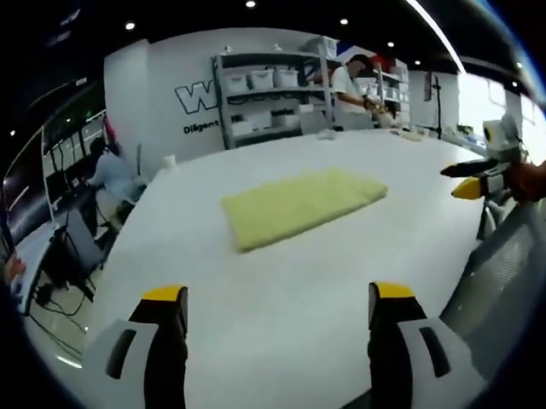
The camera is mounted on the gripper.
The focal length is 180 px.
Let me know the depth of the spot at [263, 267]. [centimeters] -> 25.1 centimeters.
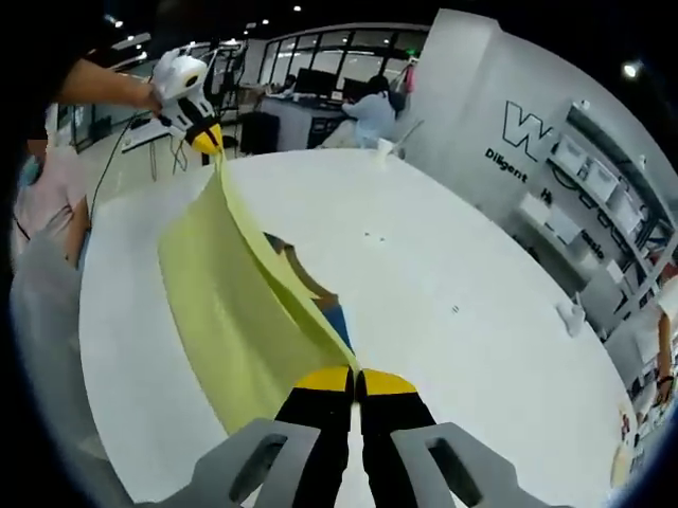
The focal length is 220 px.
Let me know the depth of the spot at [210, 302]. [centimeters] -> 24.7 centimeters.
